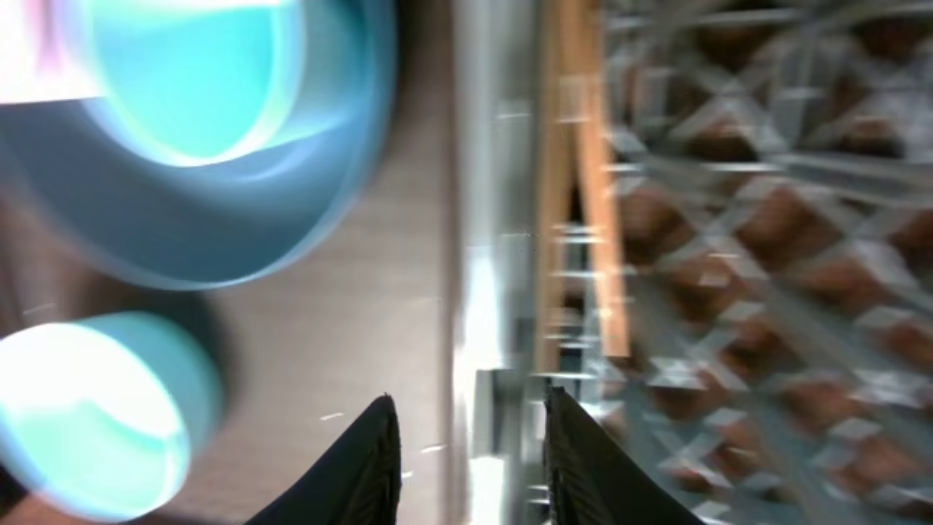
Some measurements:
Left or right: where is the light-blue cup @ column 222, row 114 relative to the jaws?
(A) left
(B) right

A

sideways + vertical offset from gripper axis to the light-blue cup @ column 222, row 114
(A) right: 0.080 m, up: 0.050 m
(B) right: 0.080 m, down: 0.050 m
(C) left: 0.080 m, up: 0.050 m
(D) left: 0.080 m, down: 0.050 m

C

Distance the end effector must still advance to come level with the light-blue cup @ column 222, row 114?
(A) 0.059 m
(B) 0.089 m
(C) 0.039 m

B

